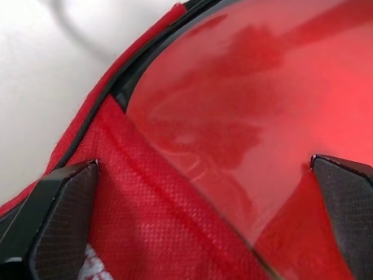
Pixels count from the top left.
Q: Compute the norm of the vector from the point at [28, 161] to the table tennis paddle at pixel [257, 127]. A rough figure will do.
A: 8 centimetres
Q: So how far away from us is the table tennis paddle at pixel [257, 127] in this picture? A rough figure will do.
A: 11 centimetres
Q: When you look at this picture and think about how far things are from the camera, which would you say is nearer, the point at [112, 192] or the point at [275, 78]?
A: The point at [112, 192]
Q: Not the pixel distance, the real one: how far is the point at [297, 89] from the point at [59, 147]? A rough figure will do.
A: 9 centimetres
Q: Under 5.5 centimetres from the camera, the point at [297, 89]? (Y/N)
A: N
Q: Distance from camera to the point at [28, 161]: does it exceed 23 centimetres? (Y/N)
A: N
